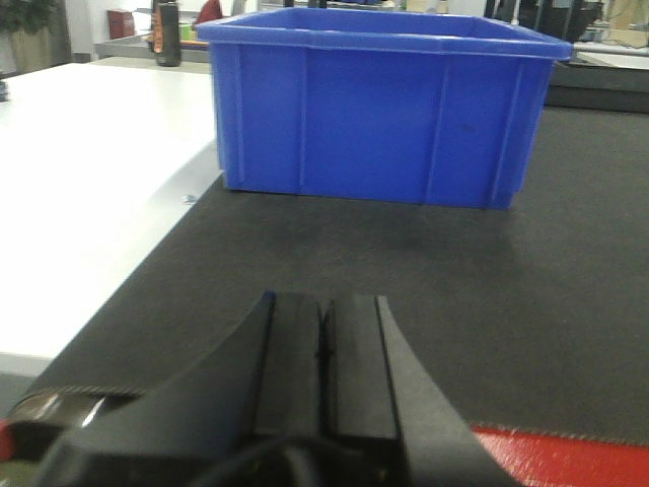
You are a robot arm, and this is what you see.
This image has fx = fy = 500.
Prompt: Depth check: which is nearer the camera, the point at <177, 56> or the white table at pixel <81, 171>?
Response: white table at pixel <81, 171>

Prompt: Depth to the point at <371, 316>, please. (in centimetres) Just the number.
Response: 10.7

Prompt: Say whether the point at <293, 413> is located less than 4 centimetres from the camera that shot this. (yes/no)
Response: no

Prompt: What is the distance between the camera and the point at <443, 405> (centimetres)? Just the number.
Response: 8.1

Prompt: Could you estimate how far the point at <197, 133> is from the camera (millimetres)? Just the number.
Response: 858

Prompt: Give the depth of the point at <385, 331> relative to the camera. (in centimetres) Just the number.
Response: 10.2

